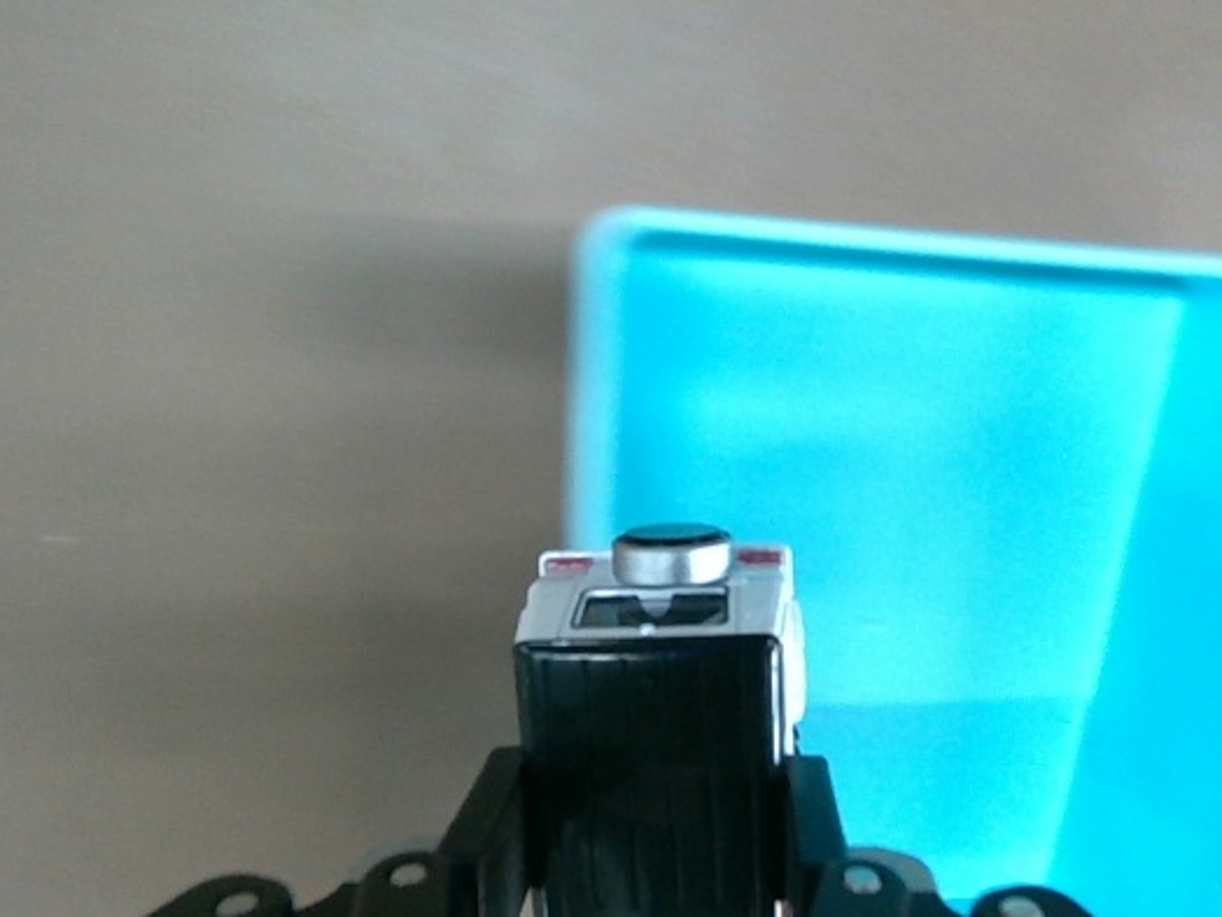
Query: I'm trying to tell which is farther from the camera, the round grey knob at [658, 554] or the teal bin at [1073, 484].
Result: The teal bin
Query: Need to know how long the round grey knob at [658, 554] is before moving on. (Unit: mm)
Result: Approx. 22 millimeters
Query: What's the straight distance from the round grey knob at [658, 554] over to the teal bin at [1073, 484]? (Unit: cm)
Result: Approx. 26.4 centimeters
